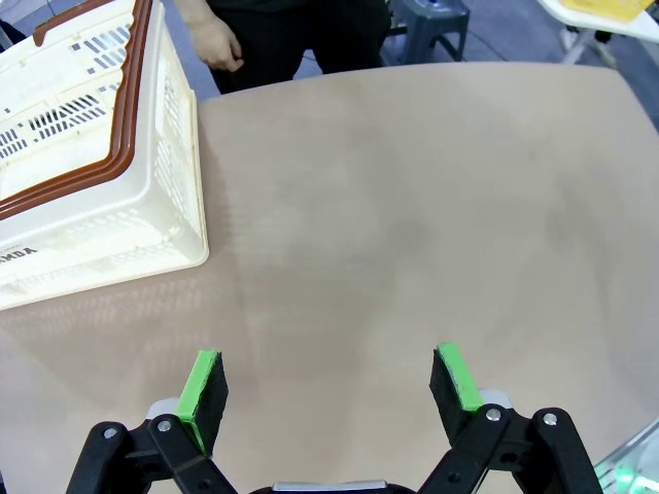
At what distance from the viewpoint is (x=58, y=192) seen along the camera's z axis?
0.656 feet

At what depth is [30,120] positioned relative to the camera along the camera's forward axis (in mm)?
382

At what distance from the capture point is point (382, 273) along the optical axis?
39.8cm

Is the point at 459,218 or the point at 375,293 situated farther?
the point at 459,218

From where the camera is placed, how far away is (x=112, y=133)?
0.21 metres

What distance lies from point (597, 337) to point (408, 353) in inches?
10.08

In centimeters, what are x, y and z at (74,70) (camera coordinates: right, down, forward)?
(-31.1, -22.4, 34.3)

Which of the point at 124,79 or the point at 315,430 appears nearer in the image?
the point at 124,79

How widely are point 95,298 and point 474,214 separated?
46.1 centimetres

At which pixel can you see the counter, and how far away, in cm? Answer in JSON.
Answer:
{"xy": [412, 206], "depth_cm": 42.3}

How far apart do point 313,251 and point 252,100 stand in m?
0.23

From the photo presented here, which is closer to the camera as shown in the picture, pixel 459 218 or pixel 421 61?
pixel 459 218

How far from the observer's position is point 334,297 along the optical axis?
388mm

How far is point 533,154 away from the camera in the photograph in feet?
1.49

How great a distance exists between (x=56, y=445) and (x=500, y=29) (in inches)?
96.43

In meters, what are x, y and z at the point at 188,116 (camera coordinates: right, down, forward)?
(-0.181, -0.176, 0.438)

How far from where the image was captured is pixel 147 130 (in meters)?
0.24

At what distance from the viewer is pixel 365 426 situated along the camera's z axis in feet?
1.14
